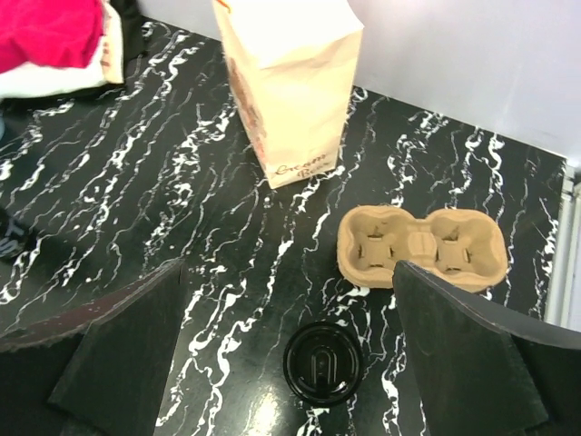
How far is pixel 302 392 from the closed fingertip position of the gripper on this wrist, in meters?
0.285

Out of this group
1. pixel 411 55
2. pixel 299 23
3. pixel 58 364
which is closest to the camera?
pixel 58 364

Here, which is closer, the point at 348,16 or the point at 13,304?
the point at 348,16

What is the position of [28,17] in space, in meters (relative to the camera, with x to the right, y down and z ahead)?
(-0.485, -0.373, 0.644)

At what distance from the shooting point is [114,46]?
0.659 meters

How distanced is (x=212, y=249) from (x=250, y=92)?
0.786ft

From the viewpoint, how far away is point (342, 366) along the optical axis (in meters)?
0.392

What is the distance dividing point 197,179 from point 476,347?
54.7 cm

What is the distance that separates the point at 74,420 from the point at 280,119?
0.389m

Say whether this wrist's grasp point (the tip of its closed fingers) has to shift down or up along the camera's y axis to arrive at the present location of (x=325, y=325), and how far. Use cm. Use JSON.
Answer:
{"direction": "down", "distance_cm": 9.8}

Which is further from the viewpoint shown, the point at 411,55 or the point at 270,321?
the point at 411,55

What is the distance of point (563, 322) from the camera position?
0.496 meters

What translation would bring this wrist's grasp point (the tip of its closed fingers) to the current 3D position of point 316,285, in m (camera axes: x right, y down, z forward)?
(0.034, 0.073, 0.368)

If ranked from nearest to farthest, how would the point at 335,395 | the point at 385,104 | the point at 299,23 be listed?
the point at 299,23, the point at 335,395, the point at 385,104

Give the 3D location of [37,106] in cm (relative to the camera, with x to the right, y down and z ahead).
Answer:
(-46.3, -20.8, 63.5)

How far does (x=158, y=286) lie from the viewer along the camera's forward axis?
11.6 cm

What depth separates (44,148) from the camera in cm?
60.0

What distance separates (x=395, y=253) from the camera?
493 millimetres

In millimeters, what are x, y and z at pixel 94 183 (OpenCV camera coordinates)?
(-325, -63, 576)

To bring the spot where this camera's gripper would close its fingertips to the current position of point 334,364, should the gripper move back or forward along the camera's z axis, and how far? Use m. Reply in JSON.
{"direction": "forward", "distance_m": 0.247}

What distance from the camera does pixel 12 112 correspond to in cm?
62.9

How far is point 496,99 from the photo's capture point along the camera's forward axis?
57.3 cm

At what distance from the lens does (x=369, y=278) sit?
1.468ft

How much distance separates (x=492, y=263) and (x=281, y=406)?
0.328 meters

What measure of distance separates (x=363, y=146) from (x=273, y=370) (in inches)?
15.15

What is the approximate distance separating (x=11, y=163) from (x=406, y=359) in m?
0.695

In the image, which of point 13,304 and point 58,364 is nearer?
point 58,364
